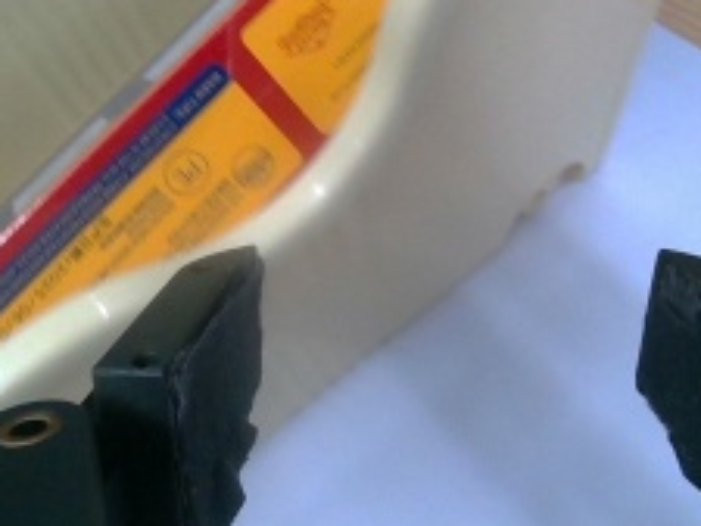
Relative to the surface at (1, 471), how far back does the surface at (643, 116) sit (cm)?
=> Estimated 26.3 centimetres.
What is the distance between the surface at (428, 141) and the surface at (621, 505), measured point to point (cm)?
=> 15.5 centimetres
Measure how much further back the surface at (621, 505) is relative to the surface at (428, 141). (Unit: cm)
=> The surface at (621, 505) is 4.7 centimetres farther back.
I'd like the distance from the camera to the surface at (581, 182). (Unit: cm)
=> That's 31.4 centimetres.
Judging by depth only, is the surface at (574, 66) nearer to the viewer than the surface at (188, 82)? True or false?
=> False.
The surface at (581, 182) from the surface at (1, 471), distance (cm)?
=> Just about 29.3 centimetres.
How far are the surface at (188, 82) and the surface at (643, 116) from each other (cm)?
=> About 23.1 centimetres apart.
